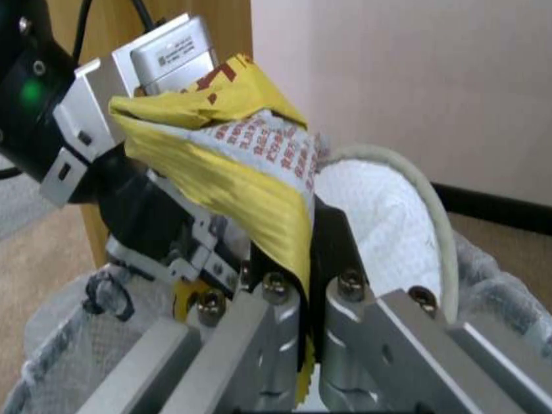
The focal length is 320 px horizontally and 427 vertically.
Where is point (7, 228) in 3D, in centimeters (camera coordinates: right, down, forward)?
(-65.7, 4.0, 75.1)

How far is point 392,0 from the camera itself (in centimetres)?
70.3

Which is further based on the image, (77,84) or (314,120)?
(314,120)

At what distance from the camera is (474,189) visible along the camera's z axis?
76.4 centimetres

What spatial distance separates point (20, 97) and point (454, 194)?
847 mm

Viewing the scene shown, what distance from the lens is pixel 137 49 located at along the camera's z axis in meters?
0.145

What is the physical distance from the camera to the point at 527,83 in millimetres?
650

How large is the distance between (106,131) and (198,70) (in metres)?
0.048

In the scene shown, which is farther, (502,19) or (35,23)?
(502,19)

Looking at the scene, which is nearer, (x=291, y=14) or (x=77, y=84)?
(x=77, y=84)

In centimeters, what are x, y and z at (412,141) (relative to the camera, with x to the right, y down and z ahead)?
(33.1, -12.1, 78.9)

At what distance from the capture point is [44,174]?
5.47 inches

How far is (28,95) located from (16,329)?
576 millimetres

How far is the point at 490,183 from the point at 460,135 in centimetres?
10.9

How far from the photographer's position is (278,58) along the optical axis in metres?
0.874

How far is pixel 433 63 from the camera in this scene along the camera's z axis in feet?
2.334

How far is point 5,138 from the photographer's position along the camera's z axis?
129 mm
